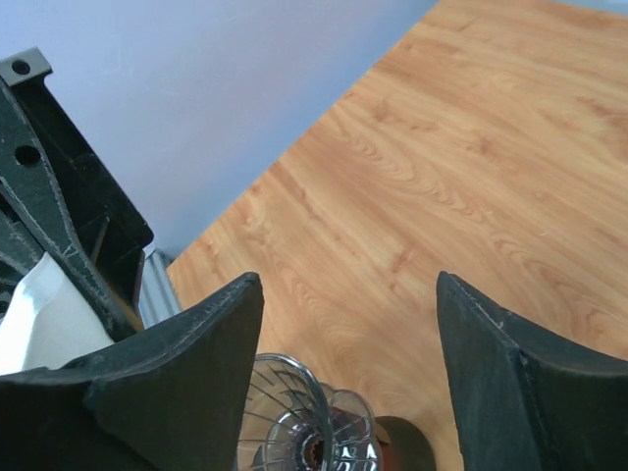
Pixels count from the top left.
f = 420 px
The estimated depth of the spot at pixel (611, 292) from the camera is 0.361 metres.
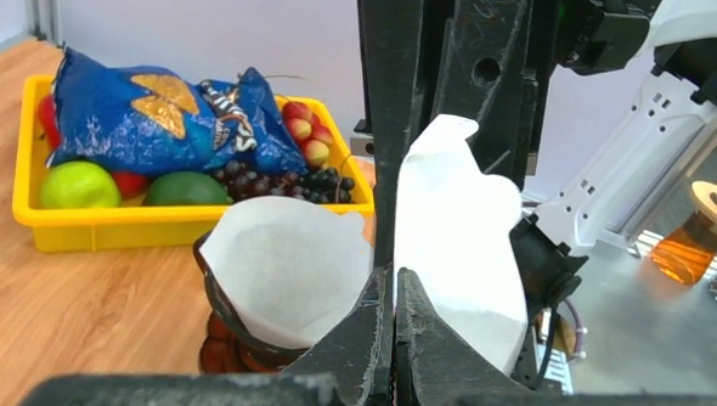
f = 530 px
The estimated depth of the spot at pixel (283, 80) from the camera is 0.857 metres.
